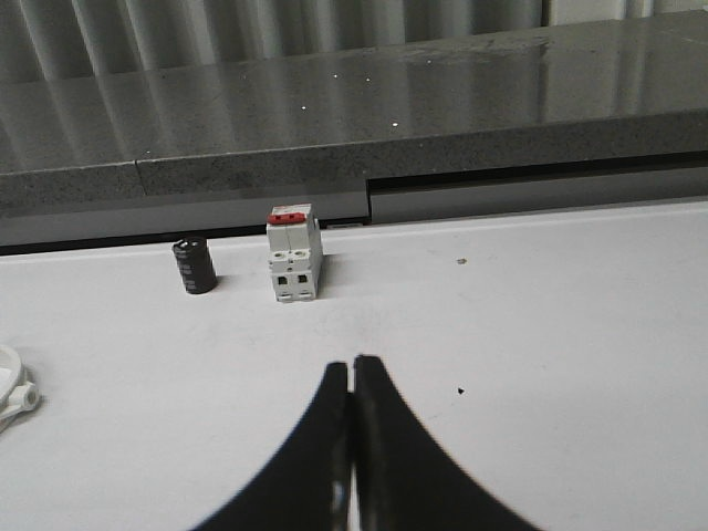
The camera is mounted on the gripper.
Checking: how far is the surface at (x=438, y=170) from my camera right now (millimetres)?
I'd estimate 534 mm.
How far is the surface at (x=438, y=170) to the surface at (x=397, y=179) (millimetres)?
They're about 53 mm apart.
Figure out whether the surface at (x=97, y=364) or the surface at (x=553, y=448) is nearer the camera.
The surface at (x=553, y=448) is closer to the camera.
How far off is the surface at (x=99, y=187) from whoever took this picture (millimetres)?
That's 565 mm.
